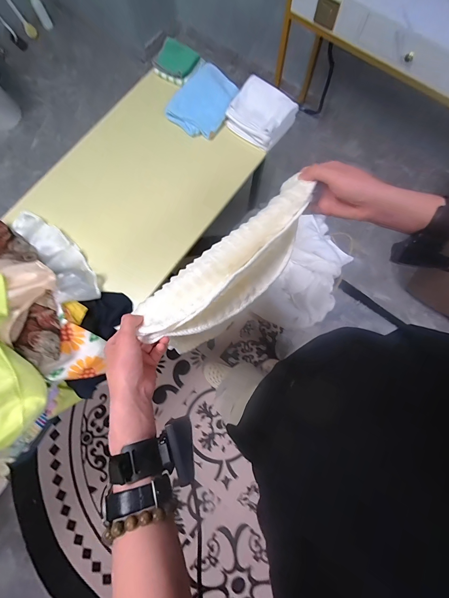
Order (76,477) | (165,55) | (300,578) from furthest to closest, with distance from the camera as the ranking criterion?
(76,477) → (165,55) → (300,578)

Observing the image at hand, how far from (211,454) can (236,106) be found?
1437 millimetres

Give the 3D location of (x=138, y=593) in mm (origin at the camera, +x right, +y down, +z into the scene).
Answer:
(-74, 251, 237)

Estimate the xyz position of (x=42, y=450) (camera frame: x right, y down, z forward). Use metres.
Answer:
(-0.882, 0.731, 1.344)

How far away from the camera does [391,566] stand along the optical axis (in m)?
0.259

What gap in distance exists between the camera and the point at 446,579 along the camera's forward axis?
250 millimetres

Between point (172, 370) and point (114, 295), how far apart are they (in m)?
0.769

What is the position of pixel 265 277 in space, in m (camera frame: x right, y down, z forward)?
(0.067, -0.035, 0.458)

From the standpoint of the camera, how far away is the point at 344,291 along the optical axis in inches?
61.02

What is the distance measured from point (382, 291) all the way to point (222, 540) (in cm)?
147.5

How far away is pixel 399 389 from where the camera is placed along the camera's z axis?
347 mm

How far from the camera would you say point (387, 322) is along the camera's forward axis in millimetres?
1474

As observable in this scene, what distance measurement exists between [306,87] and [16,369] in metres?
2.203

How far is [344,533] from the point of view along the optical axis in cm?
28.1

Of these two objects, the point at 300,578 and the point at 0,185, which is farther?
the point at 0,185

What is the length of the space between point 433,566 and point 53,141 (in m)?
2.441

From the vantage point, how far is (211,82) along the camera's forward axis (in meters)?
0.884

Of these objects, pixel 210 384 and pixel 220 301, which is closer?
pixel 220 301

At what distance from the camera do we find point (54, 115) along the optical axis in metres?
1.902

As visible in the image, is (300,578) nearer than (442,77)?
Yes

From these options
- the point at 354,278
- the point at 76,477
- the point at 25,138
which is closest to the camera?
the point at 76,477

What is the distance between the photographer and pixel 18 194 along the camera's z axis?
1714 millimetres

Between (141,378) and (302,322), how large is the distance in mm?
816
